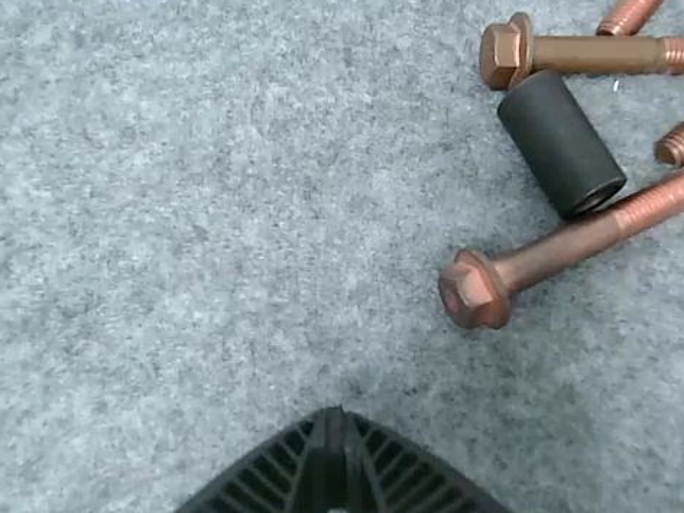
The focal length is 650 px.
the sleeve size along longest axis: 36 mm.
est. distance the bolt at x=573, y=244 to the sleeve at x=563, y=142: 25 mm.
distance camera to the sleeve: 159 mm.
